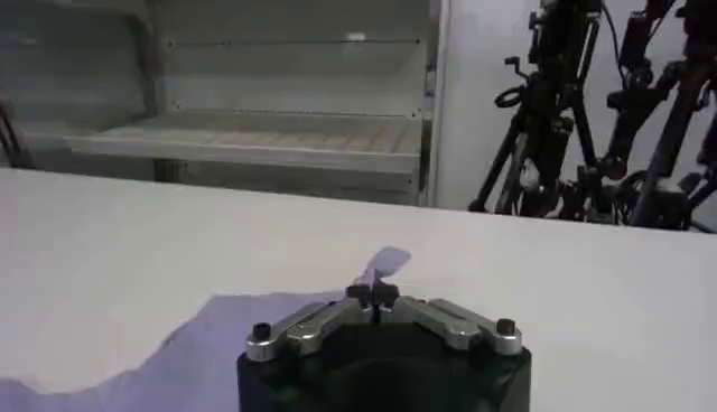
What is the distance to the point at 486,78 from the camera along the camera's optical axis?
1.011 m

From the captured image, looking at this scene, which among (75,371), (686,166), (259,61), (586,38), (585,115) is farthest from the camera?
(259,61)

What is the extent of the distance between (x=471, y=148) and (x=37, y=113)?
1.129 meters

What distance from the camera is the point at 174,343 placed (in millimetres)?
209

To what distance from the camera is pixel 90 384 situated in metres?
0.186

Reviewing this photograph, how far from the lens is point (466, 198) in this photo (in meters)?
1.163

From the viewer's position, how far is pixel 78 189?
431 millimetres

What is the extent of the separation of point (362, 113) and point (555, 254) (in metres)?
0.895

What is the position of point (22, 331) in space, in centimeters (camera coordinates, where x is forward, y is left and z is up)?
(22.0, 20.4, -7.1)

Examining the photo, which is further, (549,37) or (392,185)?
(392,185)

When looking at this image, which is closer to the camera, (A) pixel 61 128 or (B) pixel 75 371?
(B) pixel 75 371

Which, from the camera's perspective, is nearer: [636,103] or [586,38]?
[586,38]

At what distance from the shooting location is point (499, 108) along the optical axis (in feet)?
3.375

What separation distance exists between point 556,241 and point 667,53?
0.988 m

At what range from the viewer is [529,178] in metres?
0.785

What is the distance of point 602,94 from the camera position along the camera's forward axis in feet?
3.334

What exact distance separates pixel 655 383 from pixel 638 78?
2.375 feet

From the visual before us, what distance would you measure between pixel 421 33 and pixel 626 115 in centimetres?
53.1

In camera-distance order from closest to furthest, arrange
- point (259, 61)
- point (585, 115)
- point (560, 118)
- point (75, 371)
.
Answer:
point (75, 371)
point (560, 118)
point (585, 115)
point (259, 61)

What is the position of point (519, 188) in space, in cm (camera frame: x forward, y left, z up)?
(79.4, -33.5, 5.2)

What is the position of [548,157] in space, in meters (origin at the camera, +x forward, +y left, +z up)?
(0.710, -0.357, 0.107)

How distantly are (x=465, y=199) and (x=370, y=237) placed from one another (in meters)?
0.905

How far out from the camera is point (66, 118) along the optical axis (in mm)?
957
